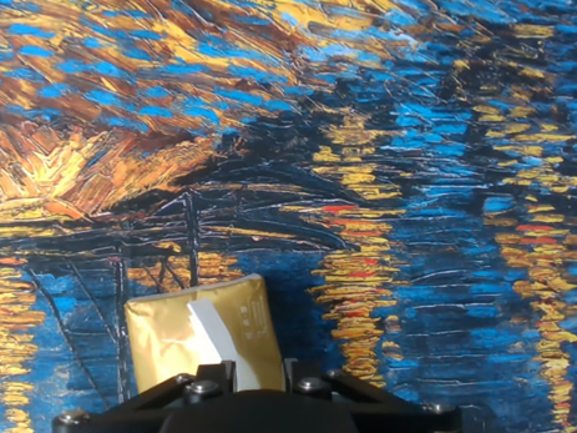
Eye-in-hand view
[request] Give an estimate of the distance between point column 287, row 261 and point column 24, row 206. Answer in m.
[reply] Around 0.190 m.
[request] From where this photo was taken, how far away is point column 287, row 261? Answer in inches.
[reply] About 16.0 in.
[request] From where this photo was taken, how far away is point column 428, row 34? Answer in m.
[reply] Around 0.433 m.
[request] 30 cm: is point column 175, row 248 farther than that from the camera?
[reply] Yes
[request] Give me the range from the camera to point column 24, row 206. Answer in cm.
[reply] Close to 39.2 cm.
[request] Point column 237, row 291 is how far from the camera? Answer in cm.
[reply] It's roughly 34.8 cm from the lens.
